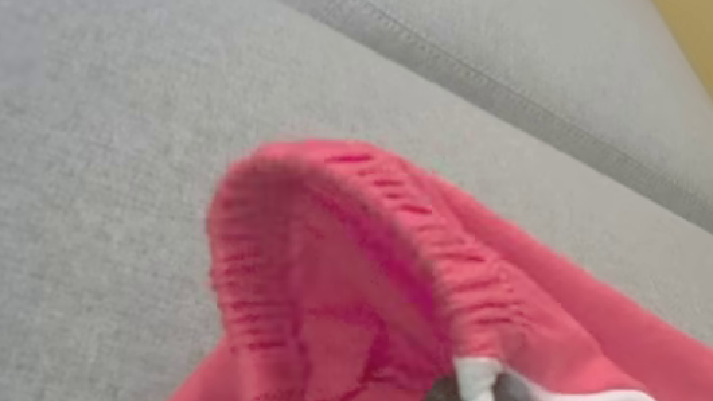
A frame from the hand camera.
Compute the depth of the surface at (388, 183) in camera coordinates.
Looks like 111 millimetres.
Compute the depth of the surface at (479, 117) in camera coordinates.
Looks like 360 millimetres.
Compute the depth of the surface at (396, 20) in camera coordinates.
Looks like 518 millimetres.
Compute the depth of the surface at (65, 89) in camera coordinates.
Looks like 212 millimetres.
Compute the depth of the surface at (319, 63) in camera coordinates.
Looks like 309 millimetres.
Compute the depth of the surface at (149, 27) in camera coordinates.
Looks like 260 millimetres.
